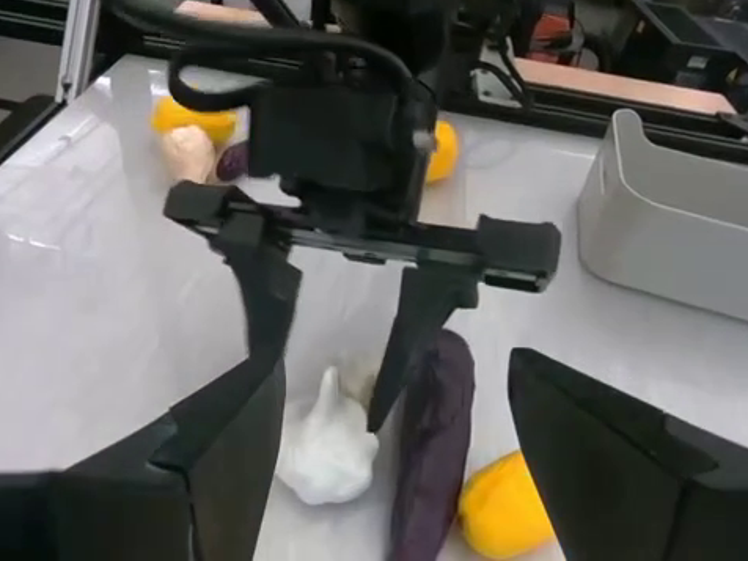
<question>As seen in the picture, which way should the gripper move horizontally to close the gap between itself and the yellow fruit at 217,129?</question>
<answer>left</answer>
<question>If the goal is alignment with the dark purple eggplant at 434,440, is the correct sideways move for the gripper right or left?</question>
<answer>right</answer>
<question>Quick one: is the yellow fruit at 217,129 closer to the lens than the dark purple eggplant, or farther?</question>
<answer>farther</answer>
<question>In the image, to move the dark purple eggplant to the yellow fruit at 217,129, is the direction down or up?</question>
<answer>up</answer>
